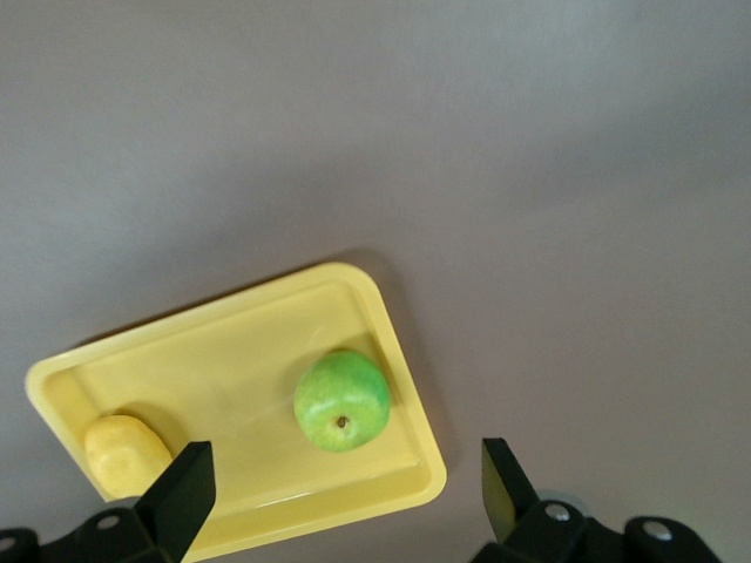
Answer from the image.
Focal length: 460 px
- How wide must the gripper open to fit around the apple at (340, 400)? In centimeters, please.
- roughly 8.1 centimeters
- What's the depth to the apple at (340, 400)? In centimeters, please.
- That's 35.8 centimeters.
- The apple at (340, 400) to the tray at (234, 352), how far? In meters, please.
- Straight line: 0.124 meters.
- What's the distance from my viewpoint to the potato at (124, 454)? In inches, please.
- Depth: 16.2 inches.
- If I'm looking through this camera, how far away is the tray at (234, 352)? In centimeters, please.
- 42.0 centimeters or so.
